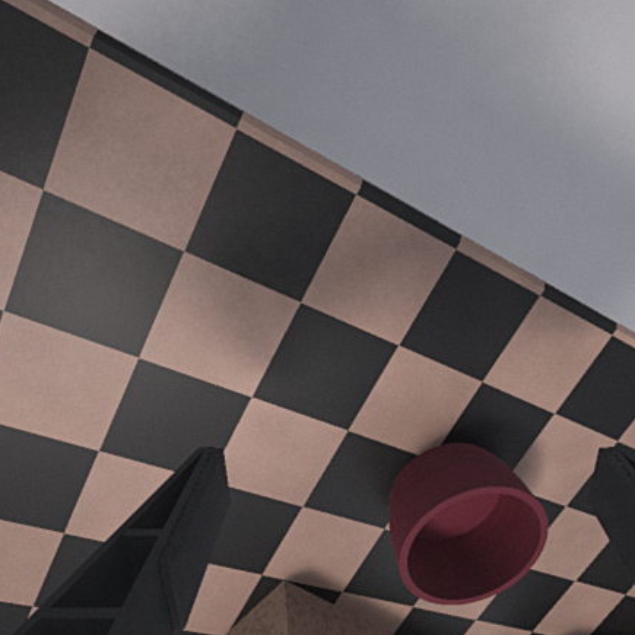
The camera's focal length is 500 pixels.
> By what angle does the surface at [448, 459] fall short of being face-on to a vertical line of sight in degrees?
approx. 81 deg
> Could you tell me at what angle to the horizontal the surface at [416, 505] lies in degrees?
approx. 89 deg
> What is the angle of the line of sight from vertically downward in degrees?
approx. 23 deg
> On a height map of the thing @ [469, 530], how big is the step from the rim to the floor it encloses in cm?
approx. 2.6 cm
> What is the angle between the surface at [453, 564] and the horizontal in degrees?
approx. 84 deg
